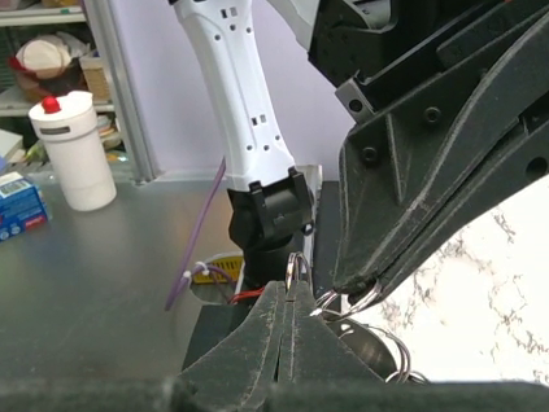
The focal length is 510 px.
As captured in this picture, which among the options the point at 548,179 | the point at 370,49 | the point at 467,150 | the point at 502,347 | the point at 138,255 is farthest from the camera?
the point at 548,179

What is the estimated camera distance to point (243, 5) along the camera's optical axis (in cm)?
49.3

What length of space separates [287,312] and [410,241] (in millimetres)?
63

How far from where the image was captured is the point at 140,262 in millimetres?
694

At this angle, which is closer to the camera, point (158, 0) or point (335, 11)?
point (335, 11)

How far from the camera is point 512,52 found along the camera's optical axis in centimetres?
16.4

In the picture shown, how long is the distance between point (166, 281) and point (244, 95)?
273mm

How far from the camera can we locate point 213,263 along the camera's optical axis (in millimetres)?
678

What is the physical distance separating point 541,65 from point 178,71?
2.301ft

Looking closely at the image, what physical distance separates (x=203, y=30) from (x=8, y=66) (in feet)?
7.73

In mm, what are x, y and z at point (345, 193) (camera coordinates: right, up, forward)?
(28, 5, 195)

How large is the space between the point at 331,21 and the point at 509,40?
15.6 centimetres

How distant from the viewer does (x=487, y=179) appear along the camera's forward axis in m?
0.17

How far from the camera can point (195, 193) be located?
2.754 ft

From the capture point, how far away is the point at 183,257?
0.70 meters

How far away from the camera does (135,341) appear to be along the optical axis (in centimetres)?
57.2

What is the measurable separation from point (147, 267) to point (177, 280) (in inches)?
2.44

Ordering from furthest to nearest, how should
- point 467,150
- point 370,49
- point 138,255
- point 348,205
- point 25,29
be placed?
point 25,29 → point 138,255 → point 370,49 → point 348,205 → point 467,150

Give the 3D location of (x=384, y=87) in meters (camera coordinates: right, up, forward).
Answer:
(0.047, 0.050, 0.215)

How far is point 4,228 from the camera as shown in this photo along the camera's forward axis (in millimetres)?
761

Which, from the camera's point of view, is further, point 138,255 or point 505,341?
point 138,255

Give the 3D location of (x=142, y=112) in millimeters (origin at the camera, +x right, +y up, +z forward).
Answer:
(-212, 151, 843)

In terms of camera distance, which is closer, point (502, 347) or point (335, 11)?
point (335, 11)
